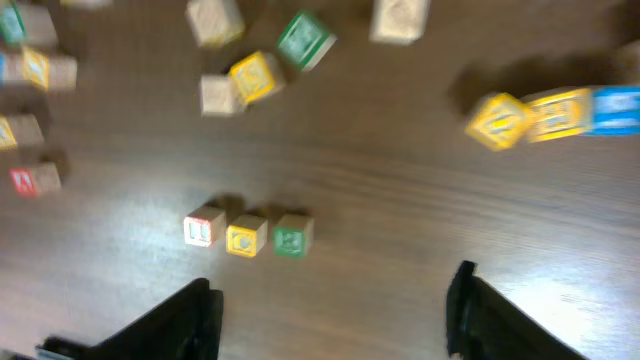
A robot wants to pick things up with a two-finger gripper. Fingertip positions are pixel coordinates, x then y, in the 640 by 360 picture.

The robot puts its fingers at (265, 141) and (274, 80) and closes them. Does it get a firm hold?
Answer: No

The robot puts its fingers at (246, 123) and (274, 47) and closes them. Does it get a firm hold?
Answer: Yes

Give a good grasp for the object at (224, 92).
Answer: [[234, 58], [257, 117]]

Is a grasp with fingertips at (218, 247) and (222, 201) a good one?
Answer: Yes

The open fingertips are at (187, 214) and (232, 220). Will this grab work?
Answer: Yes

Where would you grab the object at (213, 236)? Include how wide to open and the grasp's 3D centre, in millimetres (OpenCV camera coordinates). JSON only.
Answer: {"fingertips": [[187, 208], [231, 218]], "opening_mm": 53, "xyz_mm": [-116, 37, 350]}

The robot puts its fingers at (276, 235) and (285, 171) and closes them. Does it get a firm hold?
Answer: No

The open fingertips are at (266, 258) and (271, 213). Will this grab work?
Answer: No

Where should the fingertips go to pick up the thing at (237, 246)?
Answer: [[249, 259], [252, 200]]

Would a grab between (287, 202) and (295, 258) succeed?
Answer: Yes

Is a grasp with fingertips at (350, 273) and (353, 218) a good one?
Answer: No

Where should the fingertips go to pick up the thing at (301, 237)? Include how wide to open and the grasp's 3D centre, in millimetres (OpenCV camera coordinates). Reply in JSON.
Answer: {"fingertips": [[297, 263], [298, 199]], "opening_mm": 72, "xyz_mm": [-20, 55, 331]}

